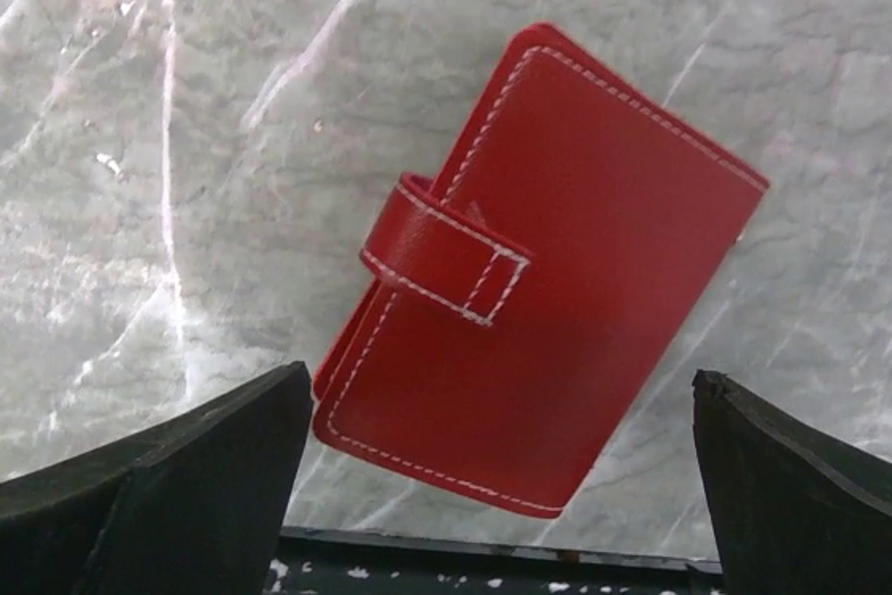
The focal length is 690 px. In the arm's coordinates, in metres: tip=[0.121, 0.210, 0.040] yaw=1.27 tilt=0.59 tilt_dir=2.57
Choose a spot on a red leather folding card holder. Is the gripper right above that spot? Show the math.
Red leather folding card holder: pixel (541, 255)
Going straight down, the gripper lands at: (489, 360)
Gap right in the picture: about 0.012 m
Gap up in the picture: about 0.025 m
Picture right, in the arm's axes = (cos(yaw), sin(yaw)) = (cos(1.27), sin(1.27)) = (0.296, 0.955)
Picture up, in the arm's axes = (-sin(yaw), cos(yaw)) = (-0.955, 0.296)
Move = gap right * picture right + gap up * picture up = 0.012 * (0.296, 0.955) + 0.025 * (-0.955, 0.296) = (-0.020, 0.019) m
Target = tip + move = (0.121, 0.210) + (-0.020, 0.019) = (0.101, 0.229) m
Length of the move = sqrt((-0.020)^2 + 0.019^2) = 0.028 m
Lined up (within 0.02 m)? 0.028 >= 0.02, so no
